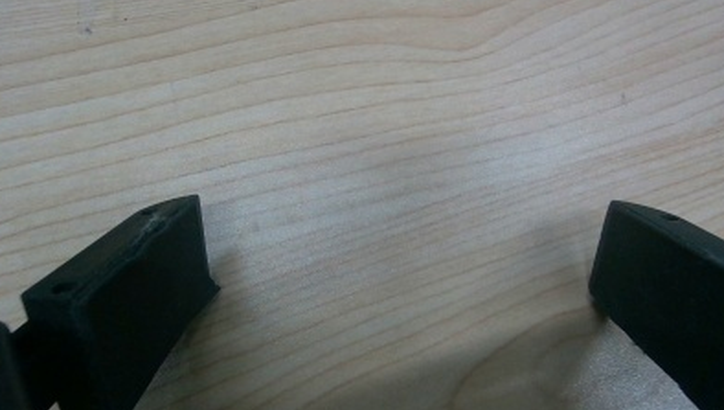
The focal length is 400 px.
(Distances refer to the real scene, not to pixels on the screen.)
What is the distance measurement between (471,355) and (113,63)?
5.31 inches

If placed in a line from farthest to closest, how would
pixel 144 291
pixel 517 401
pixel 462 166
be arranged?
pixel 462 166
pixel 517 401
pixel 144 291

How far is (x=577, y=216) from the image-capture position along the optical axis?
10.5 centimetres

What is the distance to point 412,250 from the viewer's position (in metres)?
0.10

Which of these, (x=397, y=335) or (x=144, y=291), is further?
(x=397, y=335)

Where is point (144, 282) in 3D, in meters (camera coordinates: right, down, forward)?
(-0.036, 0.013, 0.066)

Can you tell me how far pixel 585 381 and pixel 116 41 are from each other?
0.540 ft

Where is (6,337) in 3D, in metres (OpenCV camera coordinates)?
(-0.045, 0.017, 0.050)

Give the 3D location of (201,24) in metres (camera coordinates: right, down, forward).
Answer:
(-0.054, -0.060, 0.132)

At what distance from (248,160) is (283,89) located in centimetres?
2.6

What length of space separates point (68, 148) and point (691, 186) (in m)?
0.17

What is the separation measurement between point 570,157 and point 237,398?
0.347 ft

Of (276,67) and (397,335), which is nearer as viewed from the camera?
(397,335)

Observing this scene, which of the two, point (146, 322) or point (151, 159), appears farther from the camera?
point (151, 159)

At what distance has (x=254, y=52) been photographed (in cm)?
12.7

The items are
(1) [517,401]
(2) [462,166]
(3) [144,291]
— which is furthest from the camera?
(2) [462,166]

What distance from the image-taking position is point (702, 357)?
0.06 m

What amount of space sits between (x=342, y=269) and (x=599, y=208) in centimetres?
7.0

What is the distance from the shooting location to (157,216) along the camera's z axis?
7.5cm

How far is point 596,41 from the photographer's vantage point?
0.13 meters

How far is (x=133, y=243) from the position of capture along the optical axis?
2.57 inches

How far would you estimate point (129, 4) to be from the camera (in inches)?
5.32

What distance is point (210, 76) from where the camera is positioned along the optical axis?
12.3 cm
